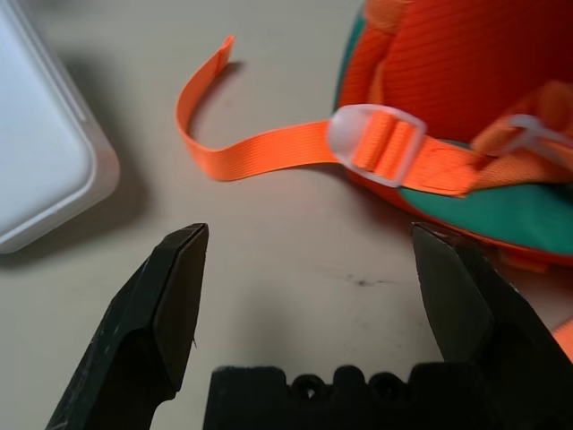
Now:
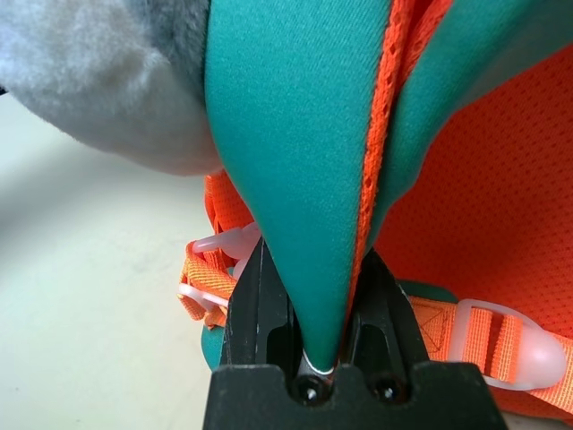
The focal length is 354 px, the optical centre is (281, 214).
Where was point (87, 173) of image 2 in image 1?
out of view
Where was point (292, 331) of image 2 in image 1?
moved
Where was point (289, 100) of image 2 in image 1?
out of view
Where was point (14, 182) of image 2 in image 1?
out of view
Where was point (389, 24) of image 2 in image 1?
out of view
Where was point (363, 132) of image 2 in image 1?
out of view
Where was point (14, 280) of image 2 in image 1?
out of view
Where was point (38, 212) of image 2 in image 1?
out of view
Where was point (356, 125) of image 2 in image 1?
out of view
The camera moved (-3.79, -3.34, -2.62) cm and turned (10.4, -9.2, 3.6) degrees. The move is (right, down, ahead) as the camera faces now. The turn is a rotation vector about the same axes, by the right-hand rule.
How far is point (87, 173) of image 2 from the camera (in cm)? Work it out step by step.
In image 1: out of view, so can't triangulate
Depth by eye ≈ 38.5 cm
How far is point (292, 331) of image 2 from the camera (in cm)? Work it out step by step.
In image 1: it moved, so can't triangulate
Depth by eye ≈ 7.9 cm
